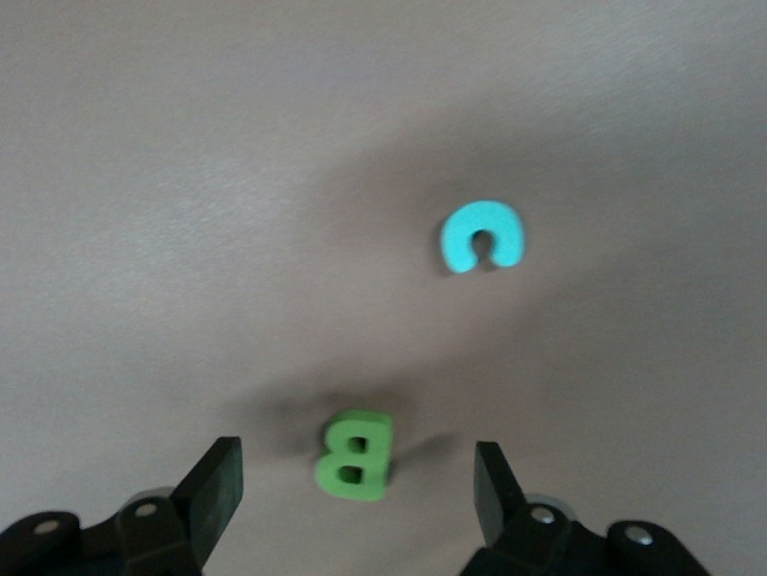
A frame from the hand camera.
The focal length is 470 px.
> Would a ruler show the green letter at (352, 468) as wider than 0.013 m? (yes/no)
yes
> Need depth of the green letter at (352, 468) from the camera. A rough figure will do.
about 0.17 m
